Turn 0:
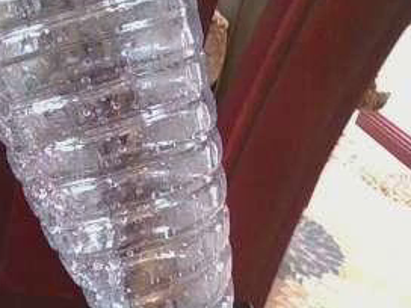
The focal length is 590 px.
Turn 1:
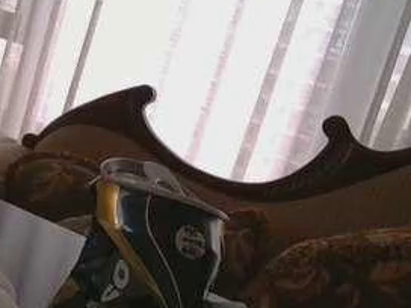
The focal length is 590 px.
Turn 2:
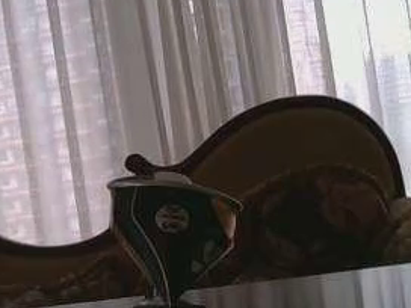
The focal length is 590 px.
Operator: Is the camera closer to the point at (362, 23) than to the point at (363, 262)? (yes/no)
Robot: no
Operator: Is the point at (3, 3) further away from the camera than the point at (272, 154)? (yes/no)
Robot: yes
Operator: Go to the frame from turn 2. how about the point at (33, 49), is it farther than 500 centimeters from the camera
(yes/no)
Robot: no
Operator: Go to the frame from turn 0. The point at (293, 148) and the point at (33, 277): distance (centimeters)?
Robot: It's about 52 centimeters.
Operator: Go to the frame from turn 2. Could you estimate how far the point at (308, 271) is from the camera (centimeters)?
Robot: 157 centimeters or so.
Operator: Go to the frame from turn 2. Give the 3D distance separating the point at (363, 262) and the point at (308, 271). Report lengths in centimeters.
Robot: Approximately 14 centimeters.
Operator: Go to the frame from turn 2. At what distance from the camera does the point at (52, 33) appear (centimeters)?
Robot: It's roughly 248 centimeters from the lens.
